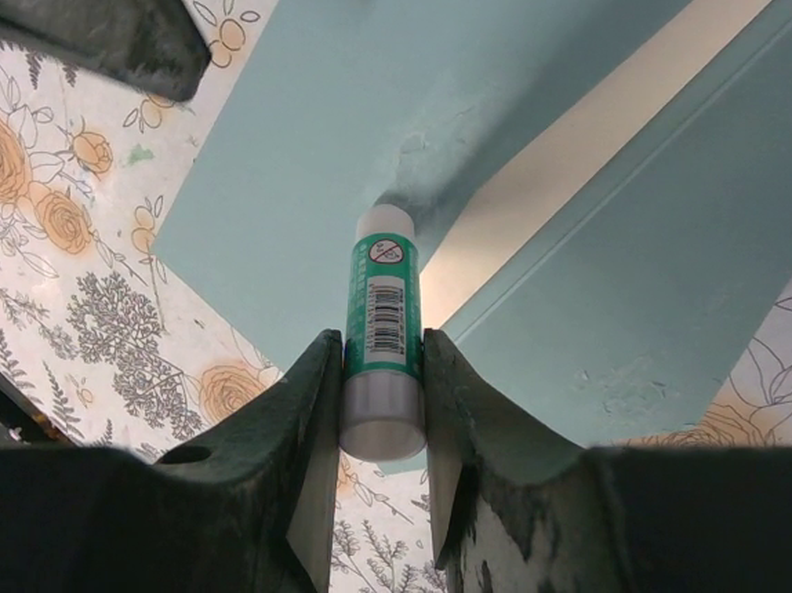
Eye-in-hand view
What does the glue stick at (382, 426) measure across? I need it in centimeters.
approx. 1.8 centimeters
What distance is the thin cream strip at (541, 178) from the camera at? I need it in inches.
approx. 6.7 inches
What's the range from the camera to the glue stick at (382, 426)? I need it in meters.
approx. 0.125 meters
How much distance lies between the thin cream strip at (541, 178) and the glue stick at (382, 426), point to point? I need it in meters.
approx. 0.086 meters
